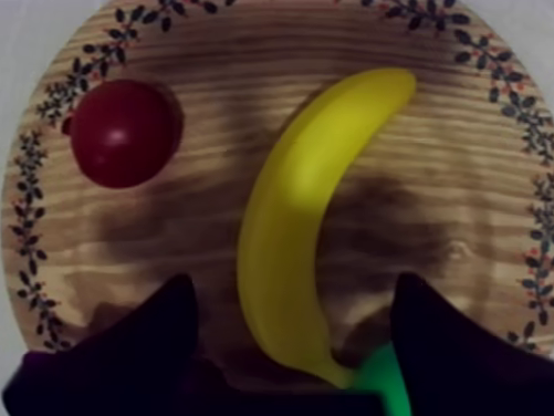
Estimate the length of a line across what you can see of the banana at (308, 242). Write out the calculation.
True size ≈ 12.5 cm
Endpoints: (282, 365), (345, 78)
Apparent size = √((345 − 282)² + (365 − 78)²) = 294 px
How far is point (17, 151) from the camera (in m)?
0.19
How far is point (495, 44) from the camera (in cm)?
17.7
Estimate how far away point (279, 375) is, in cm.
20.7
